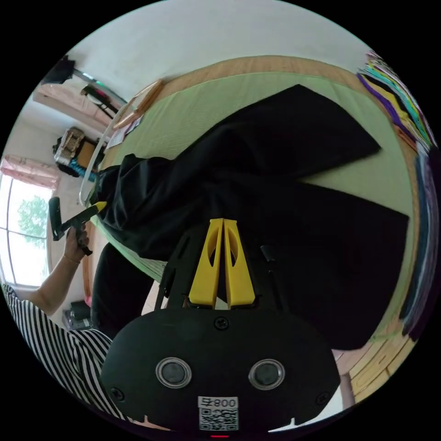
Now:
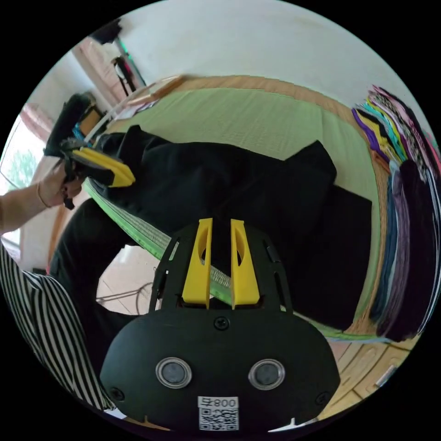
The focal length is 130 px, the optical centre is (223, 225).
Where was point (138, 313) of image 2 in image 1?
hidden
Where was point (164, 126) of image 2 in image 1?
[159, 143]
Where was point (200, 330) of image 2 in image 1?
on the gripper
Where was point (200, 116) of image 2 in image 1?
[195, 121]
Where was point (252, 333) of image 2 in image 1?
on the gripper
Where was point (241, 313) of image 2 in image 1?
on the gripper
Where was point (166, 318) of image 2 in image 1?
on the gripper
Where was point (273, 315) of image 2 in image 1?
on the gripper
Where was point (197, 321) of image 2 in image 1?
on the gripper
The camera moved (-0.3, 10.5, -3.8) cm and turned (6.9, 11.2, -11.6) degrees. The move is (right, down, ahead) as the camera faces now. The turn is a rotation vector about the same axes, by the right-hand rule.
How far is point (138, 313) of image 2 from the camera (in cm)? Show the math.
Same point in image 1: hidden, so can't triangulate
Depth by eye: about 78.8 cm
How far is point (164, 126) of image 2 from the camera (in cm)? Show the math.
Same point in image 1: (159, 143)
Lens distortion: too large to triangulate
Depth by eye: about 40.9 cm
